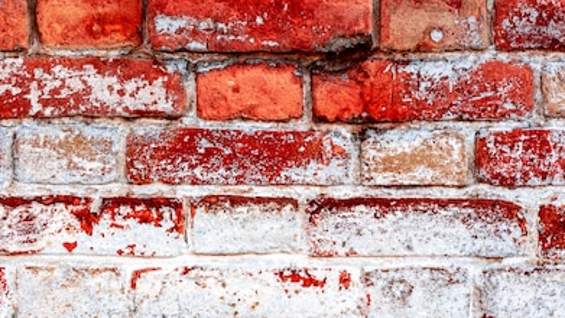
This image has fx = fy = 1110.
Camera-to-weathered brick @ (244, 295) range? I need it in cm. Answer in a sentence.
The distance between the lens and the weathered brick @ (244, 295) is 111.1 cm.
